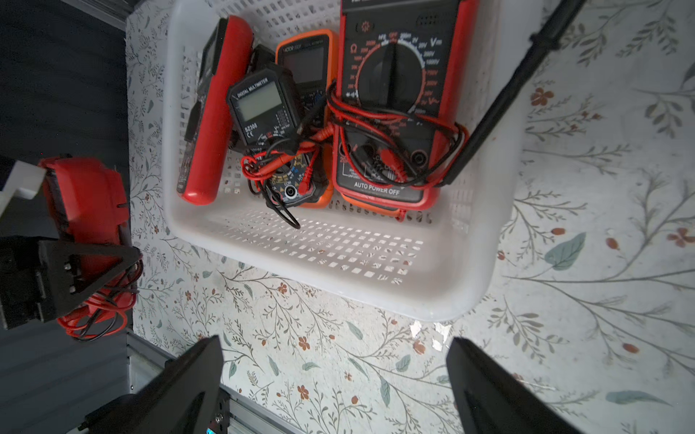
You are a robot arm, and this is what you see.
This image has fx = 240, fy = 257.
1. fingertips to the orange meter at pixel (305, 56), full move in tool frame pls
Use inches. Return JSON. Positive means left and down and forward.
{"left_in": 1.5, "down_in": -4.4, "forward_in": 9.7}
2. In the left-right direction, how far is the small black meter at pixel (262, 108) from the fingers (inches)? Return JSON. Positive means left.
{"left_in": 2.8}
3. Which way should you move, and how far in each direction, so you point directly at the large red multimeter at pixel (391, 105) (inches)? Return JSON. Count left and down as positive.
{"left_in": -1.4, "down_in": -2.9}
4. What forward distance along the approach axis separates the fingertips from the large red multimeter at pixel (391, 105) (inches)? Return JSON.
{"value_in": 4.8}
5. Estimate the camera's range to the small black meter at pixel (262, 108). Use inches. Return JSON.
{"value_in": 9.0}
